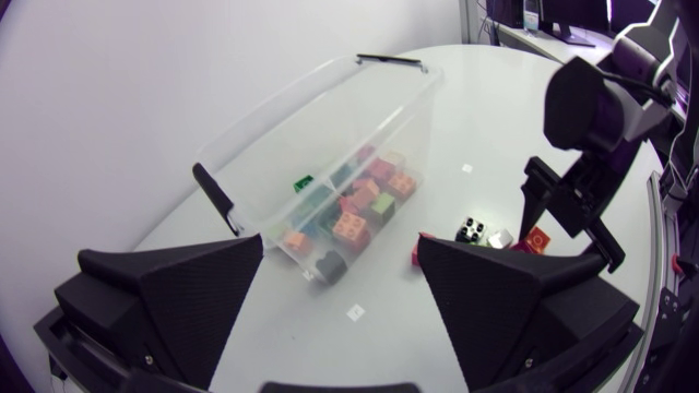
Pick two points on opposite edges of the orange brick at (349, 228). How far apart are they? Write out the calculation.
Physical span ≈ 3.2 cm
Edges: (343, 241), (356, 215)
Apparent span = √((356 - 343)² + (241 - 215)²) = 29 px
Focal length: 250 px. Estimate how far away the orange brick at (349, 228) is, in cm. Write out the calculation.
Distance from the camera = focal length · physical span / apparent span = 250 · 3.2 / 29 = 27.6 cm
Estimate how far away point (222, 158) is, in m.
0.287
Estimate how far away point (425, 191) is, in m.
0.364
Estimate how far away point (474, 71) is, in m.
0.602
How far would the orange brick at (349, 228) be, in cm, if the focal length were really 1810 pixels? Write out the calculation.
Distance from the camera = focal length · physical span / apparent span = 1810 · 3.2 / 29 = 199.7 cm
